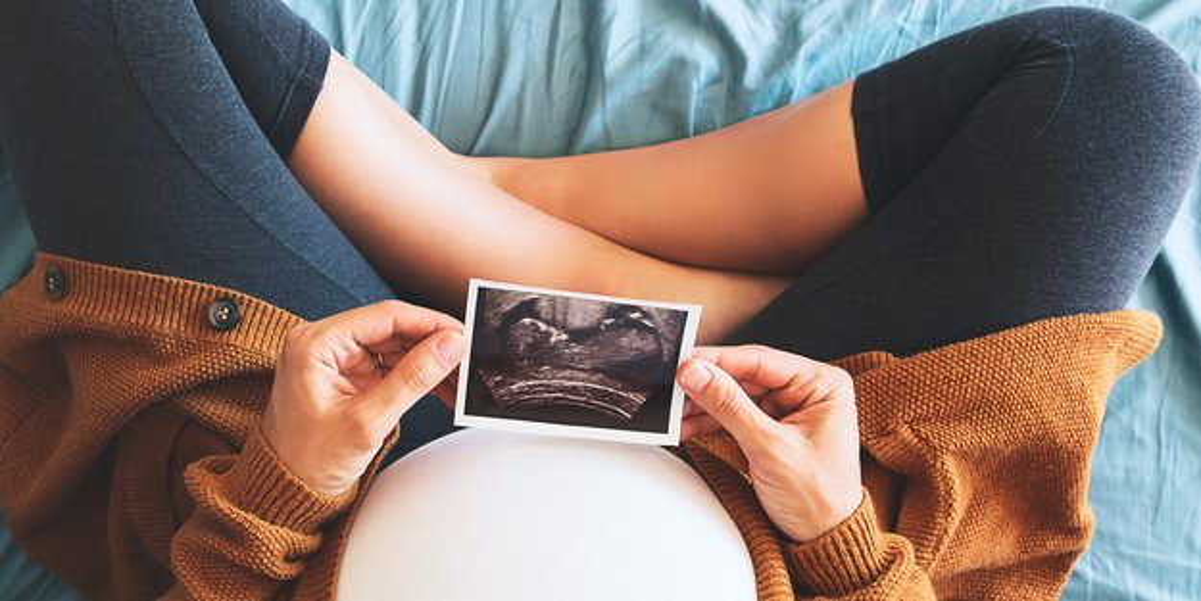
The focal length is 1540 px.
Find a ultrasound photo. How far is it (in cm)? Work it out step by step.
Location: (573, 363)
Edges: (467, 356), (675, 371)
Span in the image = sqrt((675 - 467)**2 + (371 - 356)**2) = 209 px
Real span ~ 10.2 cm
Distance = focal length * real span / span in the image = 1540 * 10.2 / 209 = 75.2 cm
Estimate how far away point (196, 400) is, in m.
0.83
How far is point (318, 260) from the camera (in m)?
0.86
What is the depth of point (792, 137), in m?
0.94
